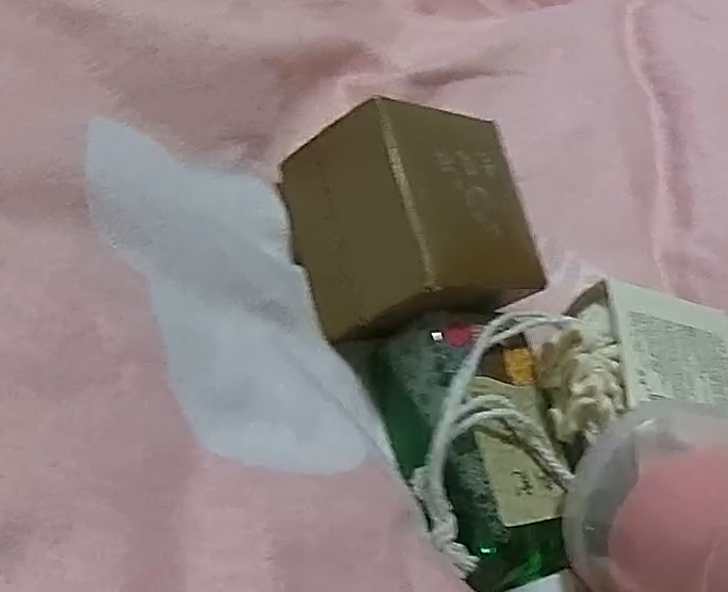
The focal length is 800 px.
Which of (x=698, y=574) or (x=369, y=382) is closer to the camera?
(x=698, y=574)

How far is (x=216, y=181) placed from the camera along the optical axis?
8.80 inches

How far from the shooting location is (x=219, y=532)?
14.0 centimetres

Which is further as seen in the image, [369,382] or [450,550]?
[369,382]

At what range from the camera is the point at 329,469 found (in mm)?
173

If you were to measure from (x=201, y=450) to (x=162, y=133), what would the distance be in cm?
9.7

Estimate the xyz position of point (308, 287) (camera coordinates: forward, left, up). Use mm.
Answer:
(231, 16, 3)

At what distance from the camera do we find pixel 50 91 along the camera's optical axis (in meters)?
0.179

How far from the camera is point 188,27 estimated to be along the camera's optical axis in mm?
225

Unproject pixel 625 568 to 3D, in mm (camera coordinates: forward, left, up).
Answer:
(180, -64, -66)

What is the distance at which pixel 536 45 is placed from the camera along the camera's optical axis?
1.069 ft

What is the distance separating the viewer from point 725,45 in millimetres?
356

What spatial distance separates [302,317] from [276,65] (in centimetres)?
8.5

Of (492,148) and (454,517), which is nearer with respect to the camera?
(454,517)

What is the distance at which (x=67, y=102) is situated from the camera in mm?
182

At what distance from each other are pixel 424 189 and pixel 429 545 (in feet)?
0.306

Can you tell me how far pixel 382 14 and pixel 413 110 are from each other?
112 millimetres

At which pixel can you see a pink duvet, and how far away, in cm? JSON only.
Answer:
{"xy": [0, 193], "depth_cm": 15.3}
